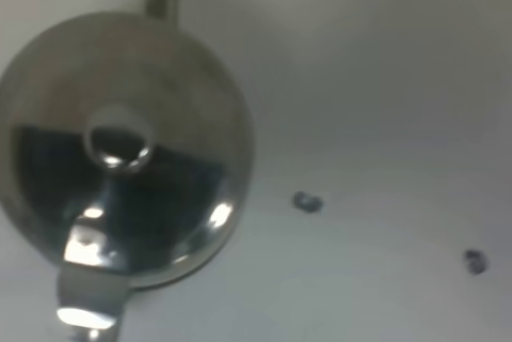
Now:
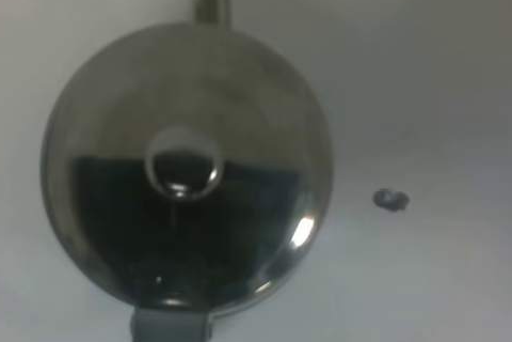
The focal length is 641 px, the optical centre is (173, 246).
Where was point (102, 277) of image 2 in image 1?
[35, 236]
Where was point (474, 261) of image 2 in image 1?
[372, 262]
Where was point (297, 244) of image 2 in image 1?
[215, 224]
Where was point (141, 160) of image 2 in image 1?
[80, 133]
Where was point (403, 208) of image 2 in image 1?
[318, 211]
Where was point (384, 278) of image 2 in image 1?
[293, 269]
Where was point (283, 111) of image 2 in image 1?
[212, 105]
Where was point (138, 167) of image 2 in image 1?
[76, 139]
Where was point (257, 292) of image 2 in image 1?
[175, 263]
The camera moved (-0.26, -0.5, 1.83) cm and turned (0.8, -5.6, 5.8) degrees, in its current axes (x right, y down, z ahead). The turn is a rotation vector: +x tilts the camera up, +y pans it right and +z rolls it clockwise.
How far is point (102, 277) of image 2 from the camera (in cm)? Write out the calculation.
Match in image 1: (35, 236)
Lens distortion: small
Without the rotation = (35, 236) rotated by (-0.8, 5.6, -5.8) degrees = (99, 256)
Shift in y = 256 - 277 = -21 px
Pixels from centre = 256 - 246 = 10 px
Depth = (focal length * move down - pixels from centre * move ahead) / shift = (641 * (-0.5) - 10 * 1.83) / (-21) = (-320.5 - 18.3) / (-21) = -338.8 / (-21) = 16.1 cm
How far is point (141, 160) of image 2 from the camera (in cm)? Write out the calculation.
Match in image 1: (80, 133)
Lens distortion: small
Without the rotation = (80, 133) rotated by (-0.8, 5.6, -5.8) degrees = (133, 150)
Shift in y = 150 - 160 = -10 px
Pixels from centre = 150 - 246 = -96 px
Depth = (focal length * move down - pixels from centre * move ahead) / shift = (641 * (-0.5) - (-96) * 1.83) / (-10) = (-320.5 - (-175.68)) / (-10) = -144.82 / (-10) = 14.5 cm
